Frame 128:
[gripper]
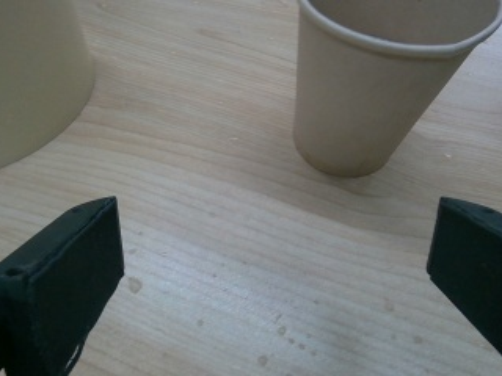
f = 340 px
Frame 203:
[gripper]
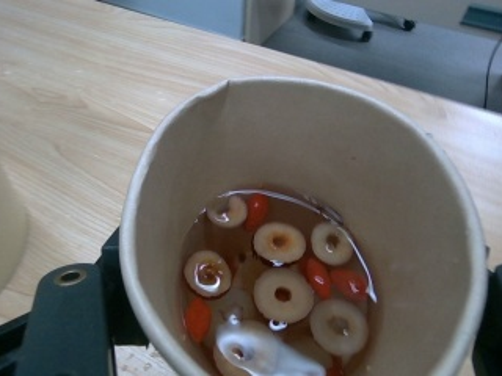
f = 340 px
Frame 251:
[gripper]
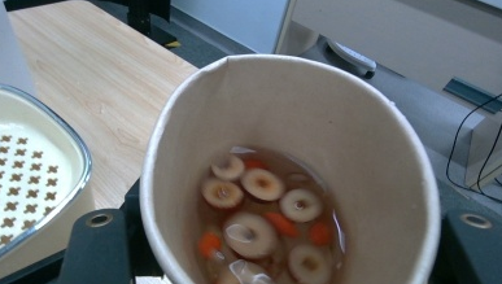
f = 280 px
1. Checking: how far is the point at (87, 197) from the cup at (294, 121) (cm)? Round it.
It's about 14 cm.
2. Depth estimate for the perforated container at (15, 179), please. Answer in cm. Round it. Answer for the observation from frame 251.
Depth: 18 cm.
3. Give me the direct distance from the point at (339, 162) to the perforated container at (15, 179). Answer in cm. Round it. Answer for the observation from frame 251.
Around 21 cm, point to point.
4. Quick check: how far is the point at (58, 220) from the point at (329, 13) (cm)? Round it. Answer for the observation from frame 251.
About 143 cm apart.
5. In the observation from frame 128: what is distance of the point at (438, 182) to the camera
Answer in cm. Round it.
18 cm or so.
